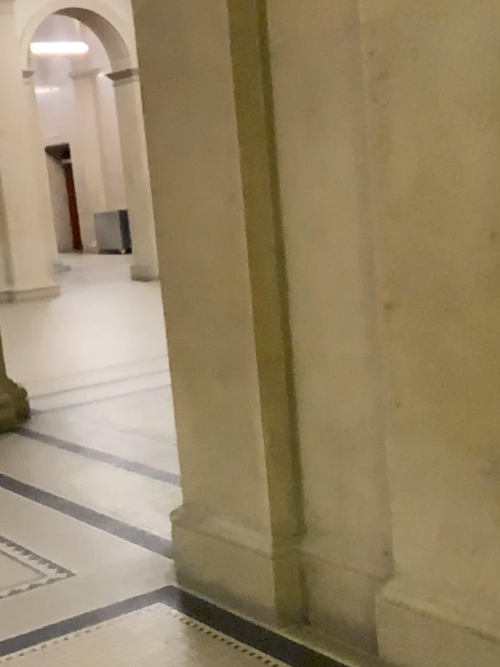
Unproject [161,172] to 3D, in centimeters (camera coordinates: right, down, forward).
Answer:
(-29, -53, 367)

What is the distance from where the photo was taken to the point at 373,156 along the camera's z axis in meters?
2.91

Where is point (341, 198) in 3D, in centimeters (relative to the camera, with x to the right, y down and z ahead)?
(26, -38, 314)

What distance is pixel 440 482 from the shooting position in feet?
9.43

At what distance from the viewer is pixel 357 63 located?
291cm

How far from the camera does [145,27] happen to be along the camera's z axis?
362 cm

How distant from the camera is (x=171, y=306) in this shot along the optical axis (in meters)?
3.73

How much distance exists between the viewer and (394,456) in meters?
3.02

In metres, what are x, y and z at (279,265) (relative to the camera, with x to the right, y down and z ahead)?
(0.09, -0.21, 3.44)

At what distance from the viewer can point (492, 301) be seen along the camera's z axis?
2.65 m

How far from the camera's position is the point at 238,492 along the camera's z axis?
3.62 meters

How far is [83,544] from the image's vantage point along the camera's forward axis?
446cm
